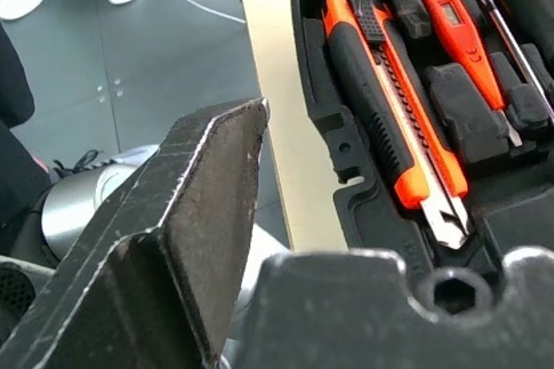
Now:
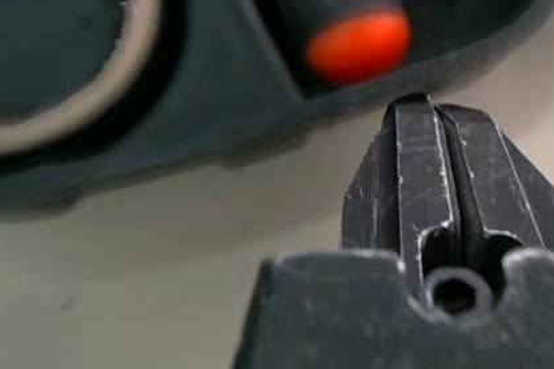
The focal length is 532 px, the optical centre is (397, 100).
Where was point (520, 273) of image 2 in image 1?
on the gripper
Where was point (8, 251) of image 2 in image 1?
out of view
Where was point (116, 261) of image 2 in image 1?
out of view
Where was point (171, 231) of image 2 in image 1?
out of view
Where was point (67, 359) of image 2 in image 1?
out of view
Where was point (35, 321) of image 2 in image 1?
out of view
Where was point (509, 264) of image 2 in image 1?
on the gripper
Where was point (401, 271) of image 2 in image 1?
on the gripper
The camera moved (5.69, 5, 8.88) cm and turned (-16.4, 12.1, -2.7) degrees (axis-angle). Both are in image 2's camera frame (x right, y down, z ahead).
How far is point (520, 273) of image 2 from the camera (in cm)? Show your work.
In image 1: it moves with the camera, so can't triangulate
Estimated depth ≈ 5.2 cm
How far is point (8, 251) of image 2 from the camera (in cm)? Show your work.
In image 1: out of view, so can't triangulate
Estimated depth ≈ 9.7 cm
